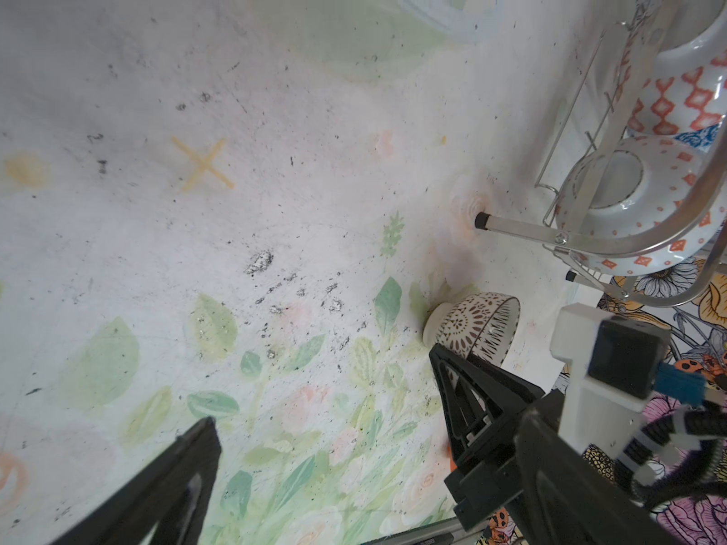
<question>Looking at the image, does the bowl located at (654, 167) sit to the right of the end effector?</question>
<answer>yes</answer>
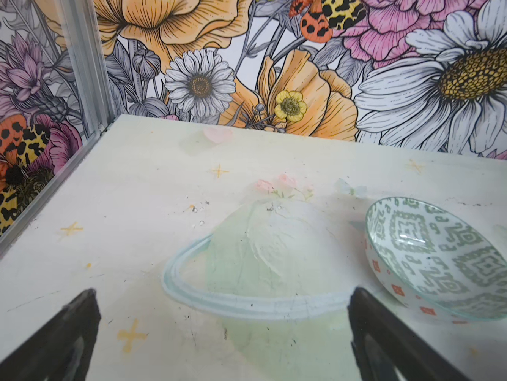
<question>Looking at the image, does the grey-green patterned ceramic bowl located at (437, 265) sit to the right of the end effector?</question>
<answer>yes</answer>
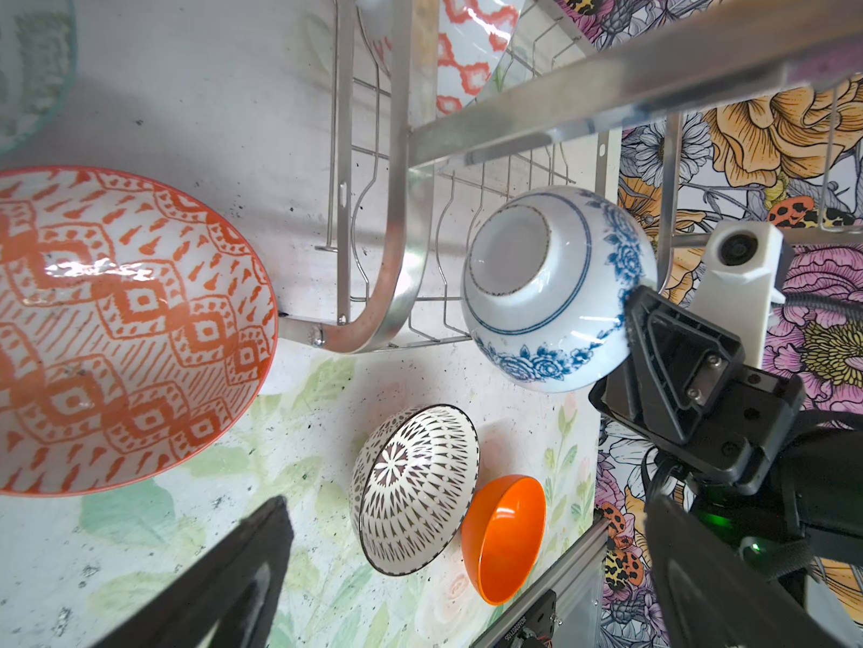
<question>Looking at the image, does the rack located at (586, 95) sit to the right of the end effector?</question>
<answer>yes</answer>
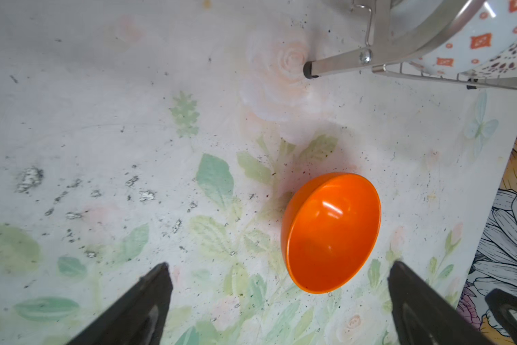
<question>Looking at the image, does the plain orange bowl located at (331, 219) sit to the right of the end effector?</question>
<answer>yes</answer>
